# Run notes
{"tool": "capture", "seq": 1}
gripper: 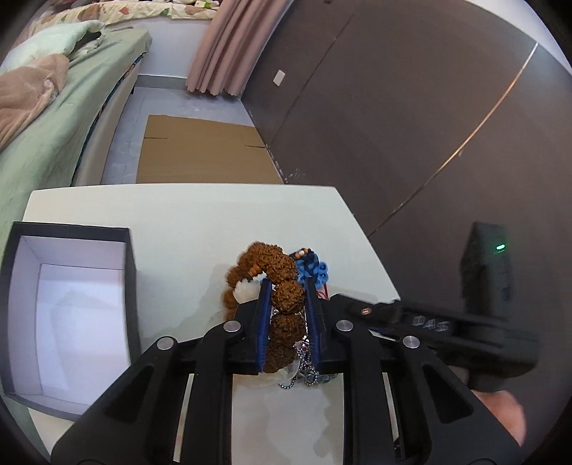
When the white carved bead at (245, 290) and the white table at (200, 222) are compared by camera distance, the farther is the white table.
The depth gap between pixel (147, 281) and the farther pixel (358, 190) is 23.6 inches.
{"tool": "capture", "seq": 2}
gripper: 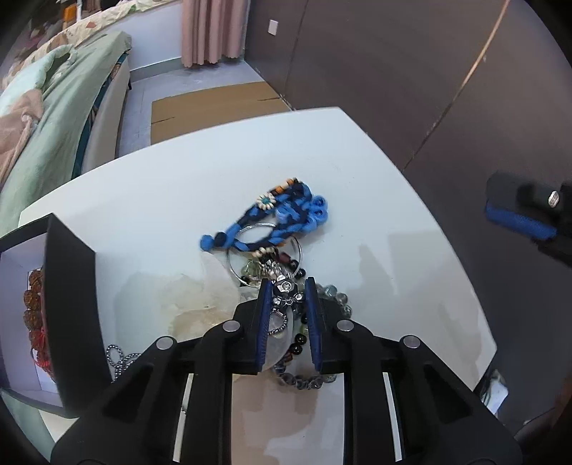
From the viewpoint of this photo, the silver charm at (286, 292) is 4.9 inches away.
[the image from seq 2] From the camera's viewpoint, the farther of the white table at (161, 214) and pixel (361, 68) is pixel (361, 68).
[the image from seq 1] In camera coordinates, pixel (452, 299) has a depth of 18.7 inches.
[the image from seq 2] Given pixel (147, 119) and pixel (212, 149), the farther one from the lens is pixel (147, 119).
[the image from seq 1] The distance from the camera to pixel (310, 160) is 37.1 inches.
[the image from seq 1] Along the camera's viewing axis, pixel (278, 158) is 44.7 inches out.
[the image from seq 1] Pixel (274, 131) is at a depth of 45.5 inches.
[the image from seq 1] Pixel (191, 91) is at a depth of 50.4 inches.
